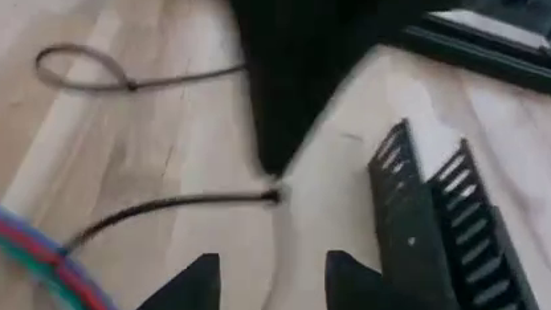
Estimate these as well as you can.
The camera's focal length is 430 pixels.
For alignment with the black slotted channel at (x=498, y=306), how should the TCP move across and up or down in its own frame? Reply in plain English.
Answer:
To line the gripper up with the black slotted channel at (x=498, y=306) in its own frame, it should move 13.0 centimetres to the right and 8.1 centimetres down.
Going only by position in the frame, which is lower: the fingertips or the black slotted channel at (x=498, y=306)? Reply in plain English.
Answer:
In the frame, the black slotted channel at (x=498, y=306) appears lower than the fingertips.
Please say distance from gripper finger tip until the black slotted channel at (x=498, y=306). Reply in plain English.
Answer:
The distance from the fingertips to the black slotted channel at (x=498, y=306) is 18.0 centimetres.
